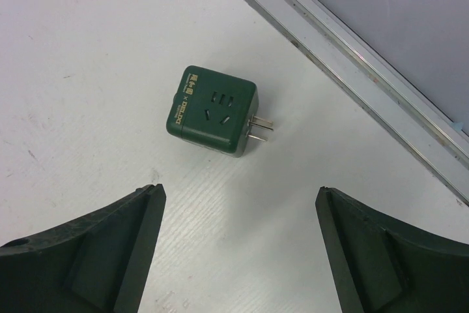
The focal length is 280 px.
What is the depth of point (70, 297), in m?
0.07
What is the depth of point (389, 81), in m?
0.28
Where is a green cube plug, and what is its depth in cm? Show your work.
Location: (208, 107)
Endpoints: (175, 96), (271, 129)
Apparent size = sqrt((271 - 175)^2 + (129 - 96)^2) = 102 px
Actual size ≈ 7.9 cm
Depth = focal length * actual size / apparent size = 280 * 7.9 / 102 = 21.7 cm
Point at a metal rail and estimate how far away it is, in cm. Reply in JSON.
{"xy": [387, 98], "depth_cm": 27.4}
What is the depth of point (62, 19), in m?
0.29
